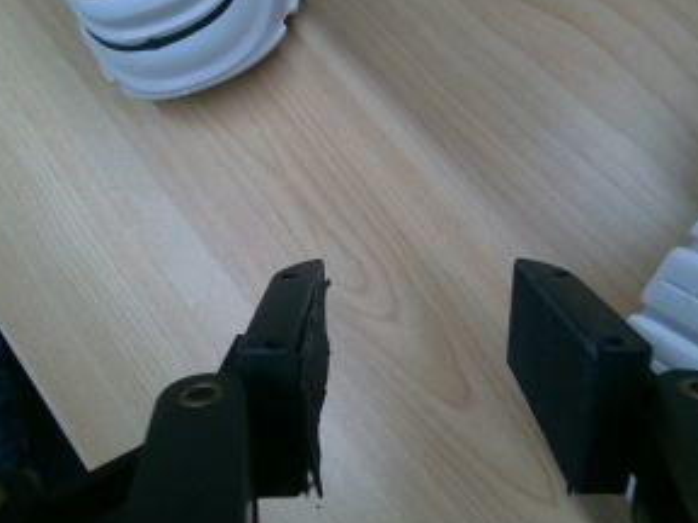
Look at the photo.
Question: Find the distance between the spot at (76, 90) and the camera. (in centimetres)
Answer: Approx. 21.6 centimetres

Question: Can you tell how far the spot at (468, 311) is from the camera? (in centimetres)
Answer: Approx. 17.5 centimetres

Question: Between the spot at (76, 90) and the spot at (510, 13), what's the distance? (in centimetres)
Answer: Approx. 17.1 centimetres

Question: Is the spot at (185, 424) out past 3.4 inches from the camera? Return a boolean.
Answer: False

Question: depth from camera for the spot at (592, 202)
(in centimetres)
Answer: Approx. 17.3 centimetres

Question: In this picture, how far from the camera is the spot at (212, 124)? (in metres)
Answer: Approx. 0.203 metres

